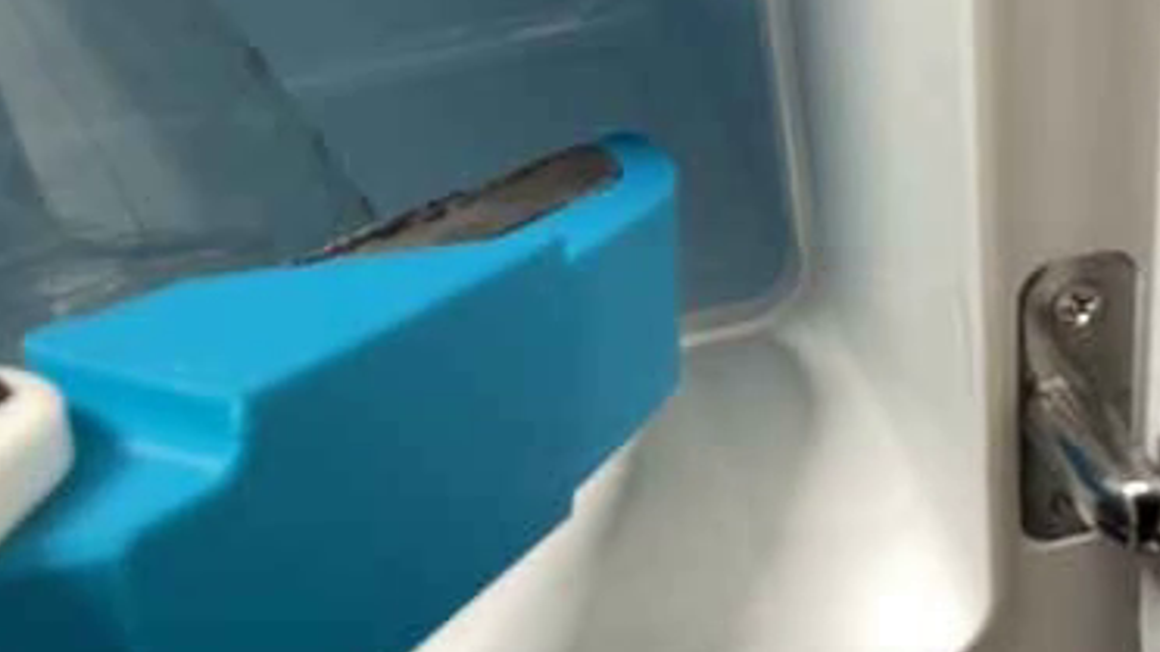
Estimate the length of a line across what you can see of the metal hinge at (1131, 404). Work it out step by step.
Real size: about 2.7 cm
Opposite edges: (1131, 257), (1131, 547)
Size in pixels = 547 - 257 = 290 px
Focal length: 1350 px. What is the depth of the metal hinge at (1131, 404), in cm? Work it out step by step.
Distance = focal length * real size / size in pixels = 1350 * 2.7 / 290 = 12.6 cm
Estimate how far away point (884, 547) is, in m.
0.170
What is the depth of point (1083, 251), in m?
0.129
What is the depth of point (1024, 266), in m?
0.129
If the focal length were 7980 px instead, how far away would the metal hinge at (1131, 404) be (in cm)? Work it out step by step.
Distance = focal length * real size / size in pixels = 7980 * 2.7 / 290 = 74.3 cm
